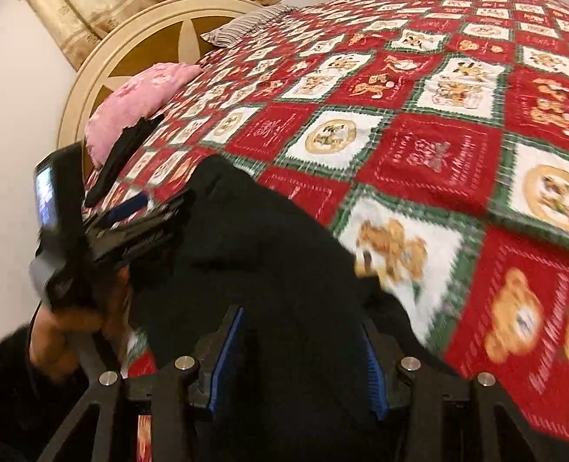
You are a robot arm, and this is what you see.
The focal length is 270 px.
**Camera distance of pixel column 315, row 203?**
The distance from the camera to pixel column 315, row 203 is 19.8 centimetres.

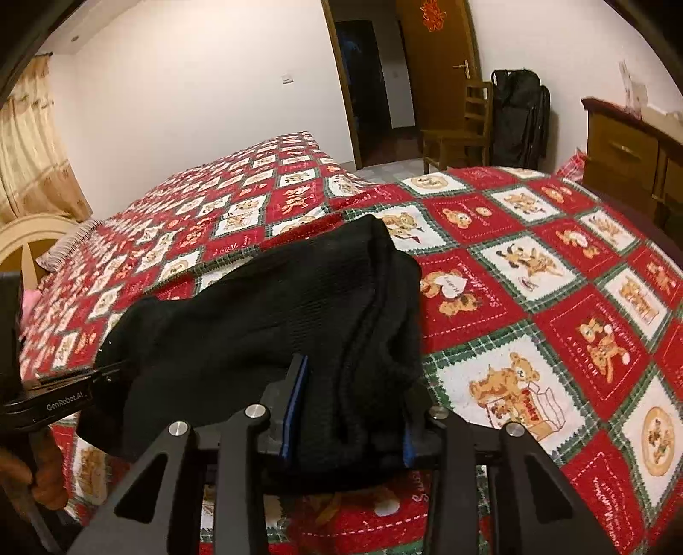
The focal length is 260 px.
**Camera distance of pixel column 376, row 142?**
The distance from the camera to pixel column 376, row 142 is 325.8 centimetres.

